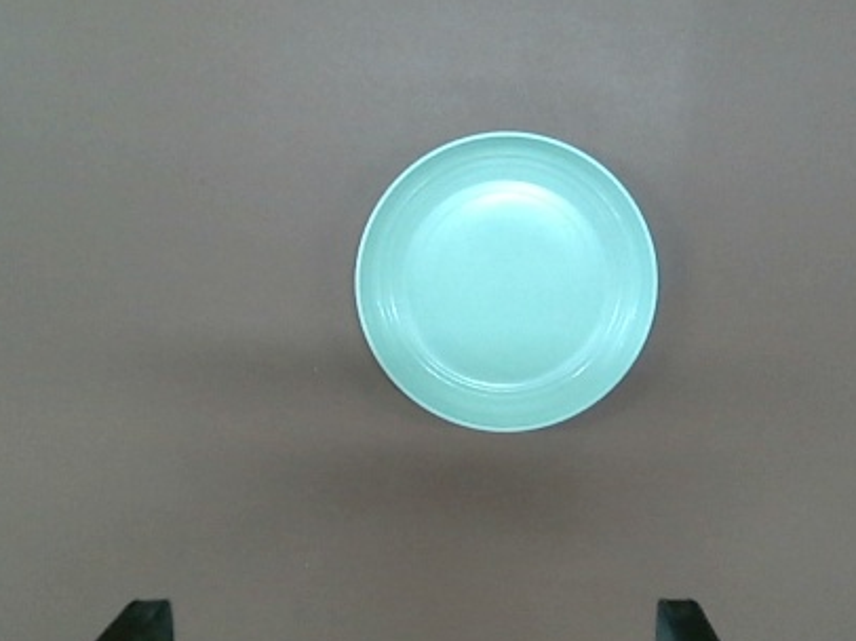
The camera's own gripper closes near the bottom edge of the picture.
- Lateral offset, tool tip to the green plate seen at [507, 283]? Measure in m.
- right 0.036 m
- How far above or below the gripper's pointing line is the green plate in the wrist camera image? Measure in m.
- up 0.045 m
- Determine if the end effector, advanced 0.3 m along its pointing direction, would still be short of the green plate.
- yes
